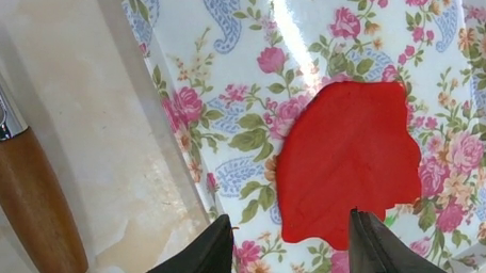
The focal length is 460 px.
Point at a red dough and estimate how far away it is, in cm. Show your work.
Location: (347, 159)
Opposite edges: (347, 82), (347, 245)
Apparent size = 245 - 82 = 163 px
True size ~ 10.9 cm
Depth = focal length * true size / apparent size = 460 * 10.9 / 163 = 30.8 cm
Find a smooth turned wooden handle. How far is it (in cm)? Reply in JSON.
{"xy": [15, 161], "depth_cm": 19.6}
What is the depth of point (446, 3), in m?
0.294
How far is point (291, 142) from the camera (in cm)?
27.1
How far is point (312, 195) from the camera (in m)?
0.286
